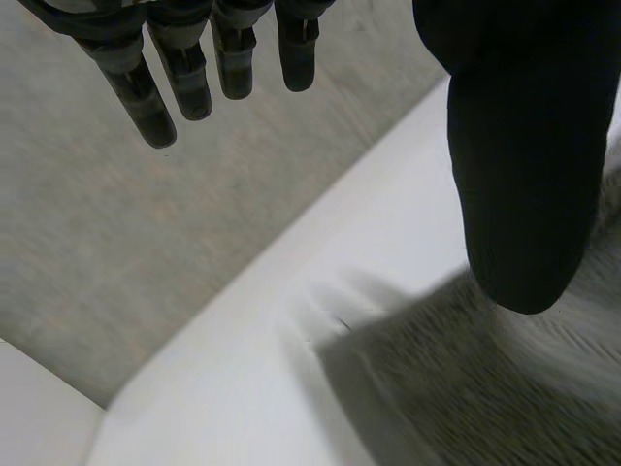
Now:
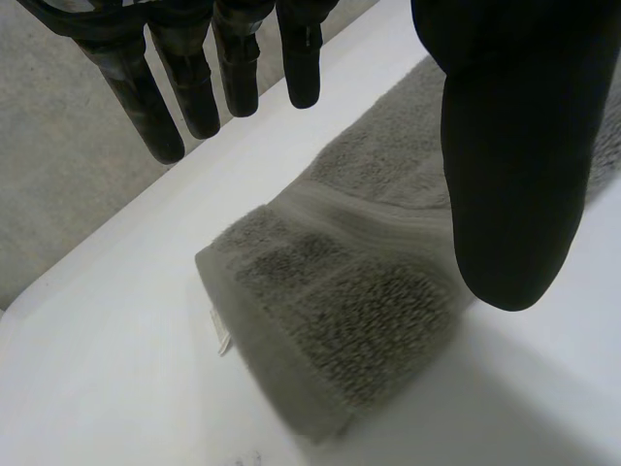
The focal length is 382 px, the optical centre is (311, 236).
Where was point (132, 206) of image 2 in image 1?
[235, 286]
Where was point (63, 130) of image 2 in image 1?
[166, 210]
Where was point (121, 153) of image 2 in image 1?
[222, 229]
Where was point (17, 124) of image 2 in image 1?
[124, 208]
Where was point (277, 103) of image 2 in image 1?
[390, 158]
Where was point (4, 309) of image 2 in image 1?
[105, 408]
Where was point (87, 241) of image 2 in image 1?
[189, 327]
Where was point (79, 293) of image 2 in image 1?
[185, 402]
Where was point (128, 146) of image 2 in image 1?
[229, 220]
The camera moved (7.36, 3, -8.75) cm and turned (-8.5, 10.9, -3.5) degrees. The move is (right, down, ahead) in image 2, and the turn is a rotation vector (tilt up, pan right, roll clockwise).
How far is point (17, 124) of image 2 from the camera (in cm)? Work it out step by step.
In image 1: (124, 208)
Lens distortion: small
Corrected for the turn = (124, 208) rotated by (8.5, -10.9, 3.5) degrees = (21, 127)
Shift in x = 21 - 17 = 4 px, too small to triangulate
Depth by eye ≈ 53.9 cm
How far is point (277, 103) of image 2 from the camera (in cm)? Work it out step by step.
In image 1: (390, 158)
Lens distortion: small
Corrected for the turn = (390, 158) rotated by (8.5, -10.9, 3.5) degrees = (324, 102)
Shift in x = 324 - 277 = 47 px
Pixels from centre = 324 - 311 = 13 px
Depth = (focal length * move right - pixels from centre * move ahead) / shift = (382 * 7.36 - 13 * (-8.75)) / 47 = (2811.52 - (-113.75)) / 47 = 2925.27 / 47 = 62.2 cm
